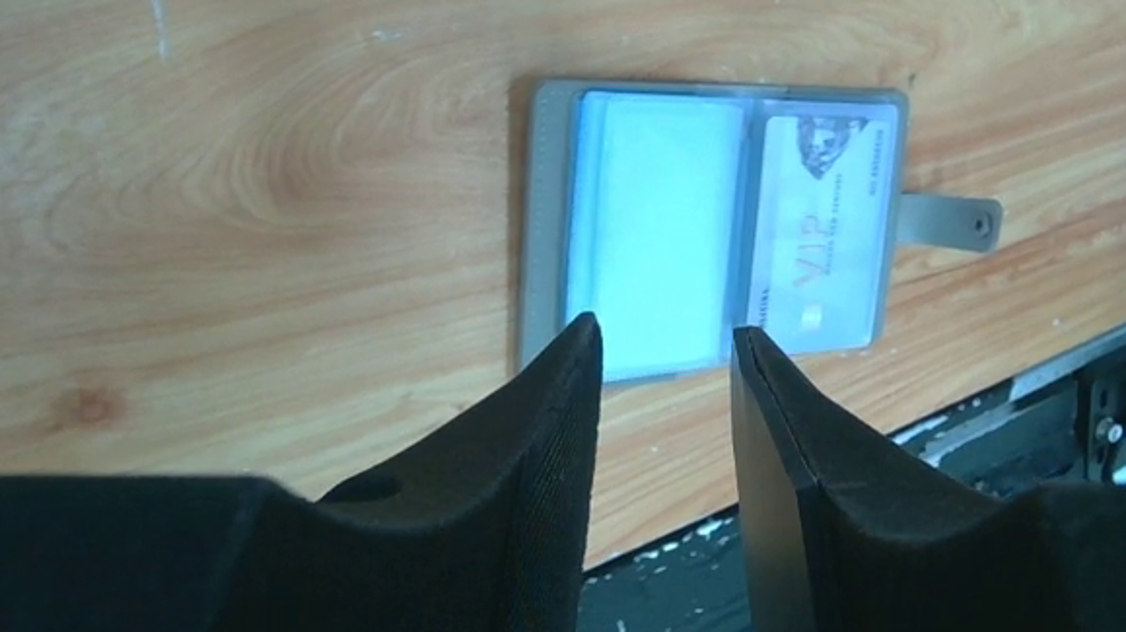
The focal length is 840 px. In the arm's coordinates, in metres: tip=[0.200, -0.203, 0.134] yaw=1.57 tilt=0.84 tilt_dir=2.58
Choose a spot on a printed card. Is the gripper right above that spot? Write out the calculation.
Printed card: pixel (821, 228)
Going straight down, the gripper lands at: (463, 224)
Gap right in the picture ≈ 0.129 m
Gap up in the picture ≈ -0.009 m
Picture right, in the arm's axes = (cos(yaw), sin(yaw)) = (cos(1.57), sin(1.57)) = (0.001, 1.000)
Picture up, in the arm's axes = (-sin(yaw), cos(yaw)) = (-1.000, 0.001)
Move = gap right * picture right + gap up * picture up = 0.129 * (0.001, 1.000) + (-0.009) * (-1.000, 0.001) = (0.009, 0.129) m
Target = tip + move = (0.200, -0.203) + (0.009, 0.129) = (0.209, -0.074) m
Length of the move = sqrt(0.009^2 + 0.129^2) = 0.129 m
Lined up (within 0.02 m)? 0.129 >= 0.02, so no
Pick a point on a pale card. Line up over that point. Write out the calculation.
Pale card: pixel (658, 228)
Going straight down, the gripper lands at: (463, 224)
Gap right in the picture ≈ 0.061 m
Gap up in the picture ≈ -0.004 m
Picture right, in the arm's axes = (cos(yaw), sin(yaw)) = (cos(1.57), sin(1.57)) = (0.001, 1.000)
Picture up, in the arm's axes = (-sin(yaw), cos(yaw)) = (-1.000, 0.001)
Move = gap right * picture right + gap up * picture up = 0.061 * (0.001, 1.000) + (-0.004) * (-1.000, 0.001) = (0.004, 0.061) m
Target = tip + move = (0.200, -0.203) + (0.004, 0.061) = (0.204, -0.142) m
Length of the move = sqrt(0.004^2 + 0.061^2) = 0.061 m
Lined up before the move (within 0.02 m)? 0.061 >= 0.02, so no
